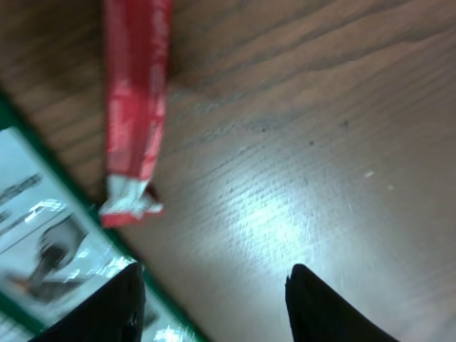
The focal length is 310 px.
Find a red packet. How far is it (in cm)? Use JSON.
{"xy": [138, 18], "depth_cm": 14.3}
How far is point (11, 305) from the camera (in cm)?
17.3
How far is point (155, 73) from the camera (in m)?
0.151
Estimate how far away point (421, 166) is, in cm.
18.3
